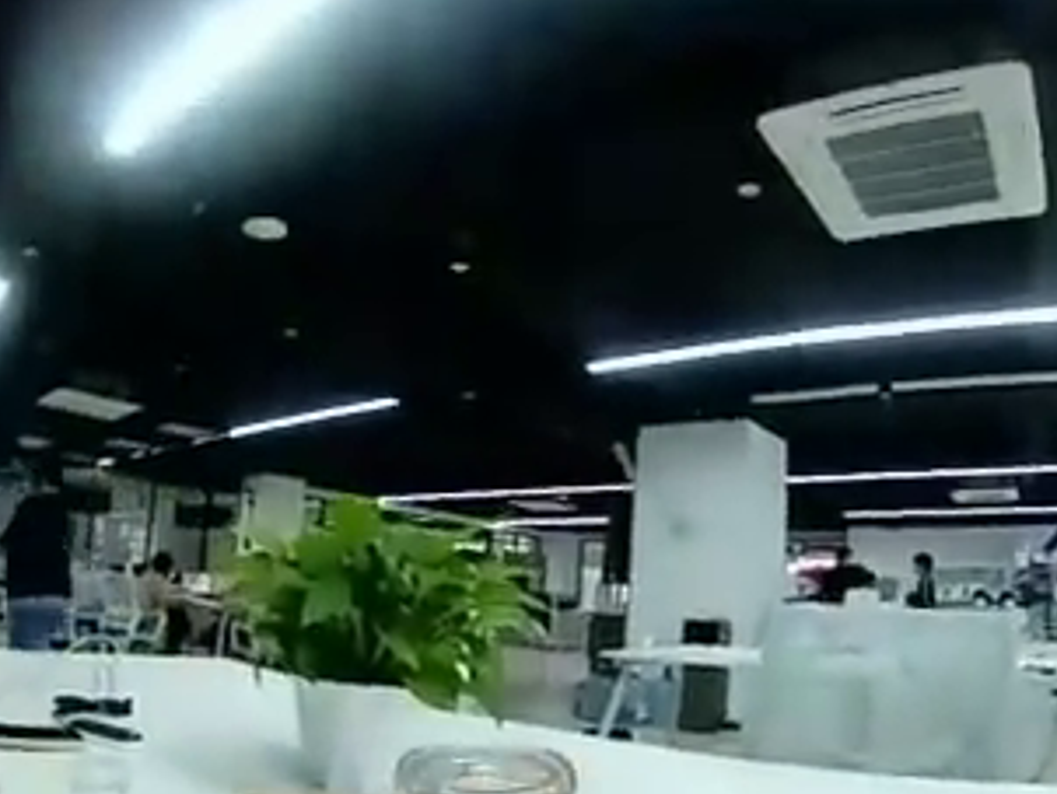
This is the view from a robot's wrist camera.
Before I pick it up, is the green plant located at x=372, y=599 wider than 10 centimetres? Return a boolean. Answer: true
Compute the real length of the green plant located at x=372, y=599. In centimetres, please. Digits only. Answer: 34.5
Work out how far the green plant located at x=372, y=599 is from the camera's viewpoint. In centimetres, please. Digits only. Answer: 78.0
